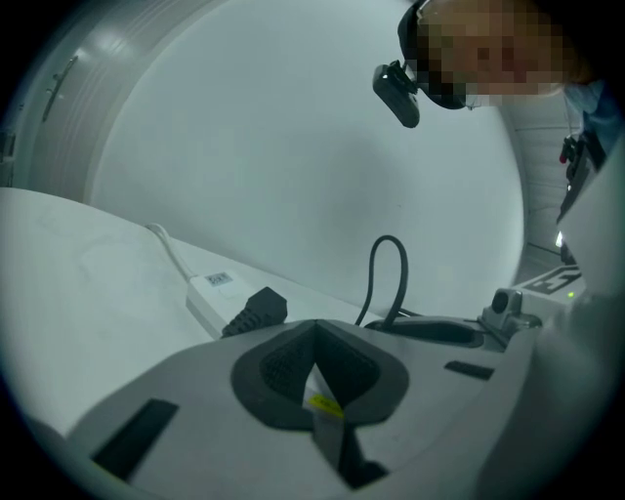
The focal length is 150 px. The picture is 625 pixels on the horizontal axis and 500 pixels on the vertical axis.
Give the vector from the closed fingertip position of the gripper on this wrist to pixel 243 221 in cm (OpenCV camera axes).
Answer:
(-12.1, -9.7, 11.1)

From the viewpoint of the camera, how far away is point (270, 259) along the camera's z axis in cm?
24.7

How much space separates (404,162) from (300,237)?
254 mm

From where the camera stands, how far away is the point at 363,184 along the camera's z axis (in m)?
0.238

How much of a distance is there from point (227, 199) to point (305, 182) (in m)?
0.126

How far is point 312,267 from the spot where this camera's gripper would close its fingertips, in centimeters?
15.6

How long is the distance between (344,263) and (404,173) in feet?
0.715

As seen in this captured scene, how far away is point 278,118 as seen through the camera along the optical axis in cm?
18.2

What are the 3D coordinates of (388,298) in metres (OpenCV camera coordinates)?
(0.178, 0.121, 0.325)

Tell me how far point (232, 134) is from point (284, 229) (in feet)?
0.569

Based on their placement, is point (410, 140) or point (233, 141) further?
point (410, 140)

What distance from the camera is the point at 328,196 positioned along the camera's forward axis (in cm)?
23.4

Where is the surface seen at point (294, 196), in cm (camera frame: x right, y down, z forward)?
(-3.1, -8.2, 22.4)

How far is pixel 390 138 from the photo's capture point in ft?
0.732

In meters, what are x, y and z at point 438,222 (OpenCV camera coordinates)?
(0.309, -0.066, 0.300)

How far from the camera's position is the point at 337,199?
0.238 m

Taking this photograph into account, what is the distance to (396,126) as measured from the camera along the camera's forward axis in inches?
8.60

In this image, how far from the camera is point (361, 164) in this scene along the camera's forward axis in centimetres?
22.8

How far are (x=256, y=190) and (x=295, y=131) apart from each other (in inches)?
4.44

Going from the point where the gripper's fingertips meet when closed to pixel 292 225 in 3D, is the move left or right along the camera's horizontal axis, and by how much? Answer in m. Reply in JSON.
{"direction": "left", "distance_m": 0.044}

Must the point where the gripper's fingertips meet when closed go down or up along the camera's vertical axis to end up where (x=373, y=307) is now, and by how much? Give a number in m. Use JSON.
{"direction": "down", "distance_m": 0.087}

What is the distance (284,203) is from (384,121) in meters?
0.247

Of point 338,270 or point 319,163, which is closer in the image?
point 319,163

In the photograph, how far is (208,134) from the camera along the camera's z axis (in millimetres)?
165
